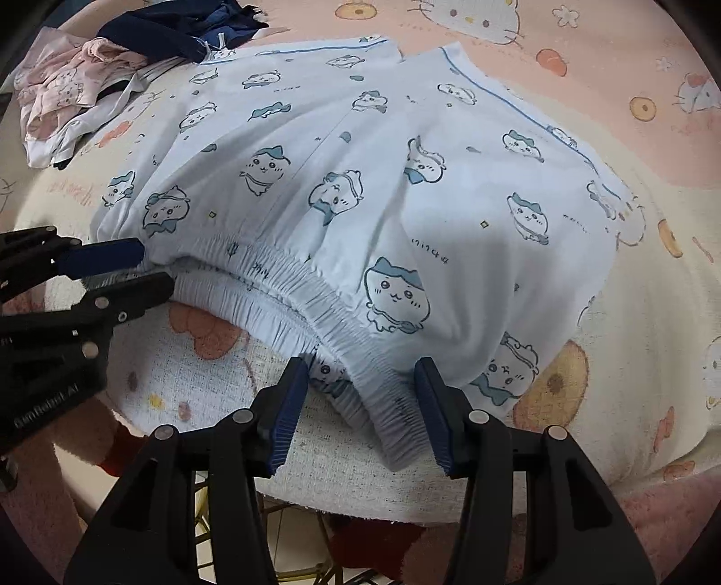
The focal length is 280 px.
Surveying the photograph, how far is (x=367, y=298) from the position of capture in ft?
0.386

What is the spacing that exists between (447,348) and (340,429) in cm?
6.0

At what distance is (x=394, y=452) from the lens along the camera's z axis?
0.103 m

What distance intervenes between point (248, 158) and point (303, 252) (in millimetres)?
81

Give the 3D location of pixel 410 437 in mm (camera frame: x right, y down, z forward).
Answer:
(21, 59, 102)

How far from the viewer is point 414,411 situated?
0.104m

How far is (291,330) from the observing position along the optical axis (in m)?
0.111

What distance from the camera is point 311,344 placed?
111mm

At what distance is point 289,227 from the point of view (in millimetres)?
129

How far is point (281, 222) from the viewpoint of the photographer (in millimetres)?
130

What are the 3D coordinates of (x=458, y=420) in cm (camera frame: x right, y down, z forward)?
(2.9, 3.7, 7.2)

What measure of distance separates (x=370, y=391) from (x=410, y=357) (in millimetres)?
23

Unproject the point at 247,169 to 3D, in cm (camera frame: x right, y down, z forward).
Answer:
(-6.7, -7.5, 14.3)

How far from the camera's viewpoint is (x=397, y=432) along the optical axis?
0.103 metres

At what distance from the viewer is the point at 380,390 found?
10.6 centimetres
